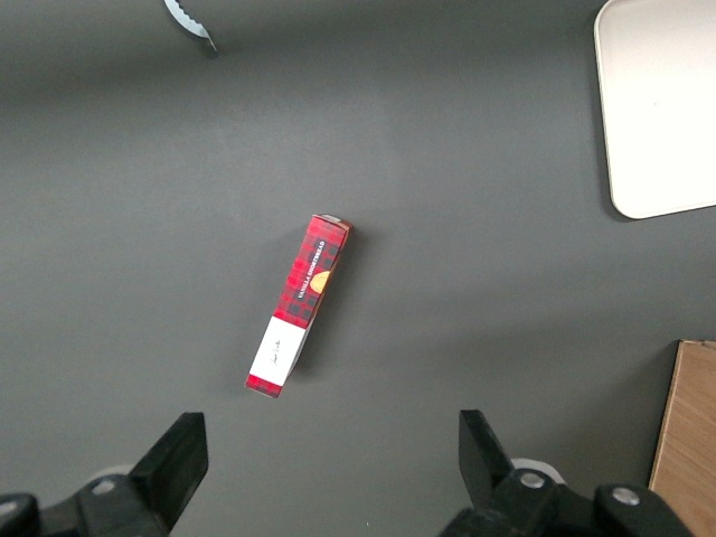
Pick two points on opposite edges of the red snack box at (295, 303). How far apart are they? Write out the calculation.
Actual span ≈ 4.4 cm
Edge pixels: (279, 297), (316, 312)
Apparent span = √((316 − 279)² + (312 − 297)²) = 40 px
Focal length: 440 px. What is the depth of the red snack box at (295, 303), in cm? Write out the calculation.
Distance = focal length × actual span / apparent span = 440 × 4.4 / 40 = 48.4 cm
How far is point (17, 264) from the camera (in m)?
0.56
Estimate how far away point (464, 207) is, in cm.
53.9
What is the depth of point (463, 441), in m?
0.13
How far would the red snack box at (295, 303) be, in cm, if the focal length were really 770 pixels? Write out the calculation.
Distance = focal length × actual span / apparent span = 770 × 4.4 / 40 = 84.7 cm
